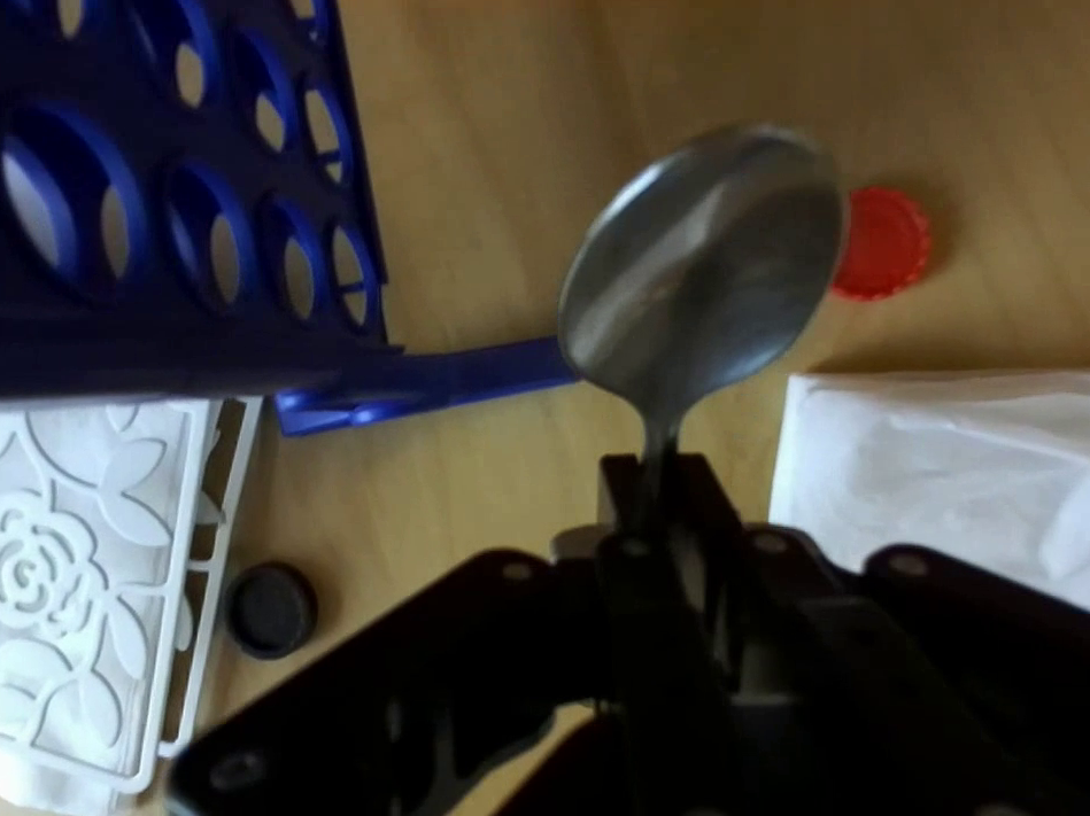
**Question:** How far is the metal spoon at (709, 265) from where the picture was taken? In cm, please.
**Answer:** 13.6 centimetres

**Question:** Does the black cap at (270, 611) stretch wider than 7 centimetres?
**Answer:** No

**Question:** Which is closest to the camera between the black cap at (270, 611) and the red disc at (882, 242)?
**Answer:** The red disc

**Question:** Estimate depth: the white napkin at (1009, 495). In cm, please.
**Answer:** 23.5 centimetres

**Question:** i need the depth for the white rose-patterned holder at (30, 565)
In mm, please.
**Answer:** 264 millimetres

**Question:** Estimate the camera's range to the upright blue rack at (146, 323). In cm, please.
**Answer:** 12.0 centimetres

